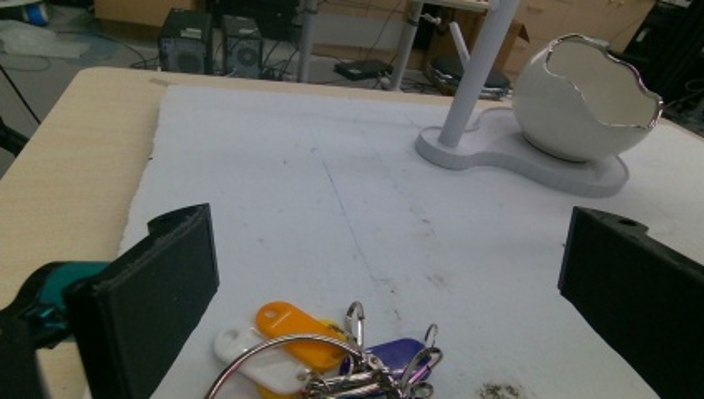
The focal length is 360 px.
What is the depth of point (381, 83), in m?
2.306
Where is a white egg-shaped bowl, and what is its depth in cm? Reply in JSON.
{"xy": [588, 112], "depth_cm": 32.5}
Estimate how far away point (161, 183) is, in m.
0.248
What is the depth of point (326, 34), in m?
2.172
